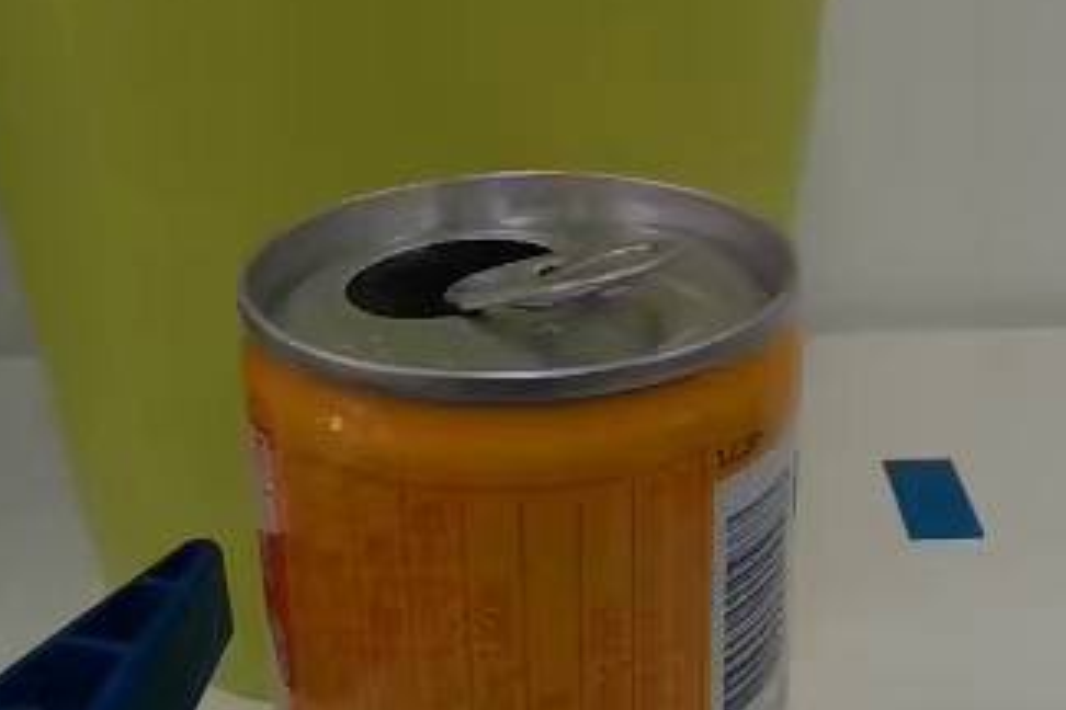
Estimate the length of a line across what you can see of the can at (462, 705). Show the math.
Actual size: about 4.6 cm
Endpoints: (284, 705), (778, 705)
Apparent size = 778 - 284 = 494 px
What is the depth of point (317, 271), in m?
0.118
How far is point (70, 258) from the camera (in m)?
0.230
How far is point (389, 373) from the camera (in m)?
0.100
